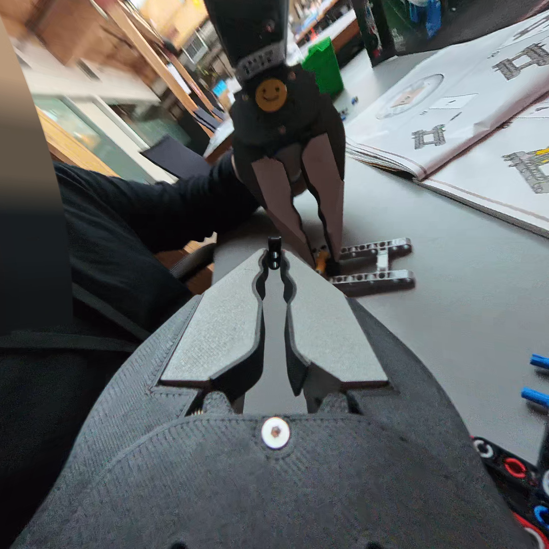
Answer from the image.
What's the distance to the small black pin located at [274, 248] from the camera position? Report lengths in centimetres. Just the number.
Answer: 14.0
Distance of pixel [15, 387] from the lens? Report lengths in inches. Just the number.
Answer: 7.3
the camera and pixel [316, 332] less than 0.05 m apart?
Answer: Nope
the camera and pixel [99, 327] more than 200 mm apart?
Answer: Yep
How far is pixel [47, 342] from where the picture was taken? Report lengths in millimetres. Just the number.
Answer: 209
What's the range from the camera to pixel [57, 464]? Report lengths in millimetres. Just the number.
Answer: 181
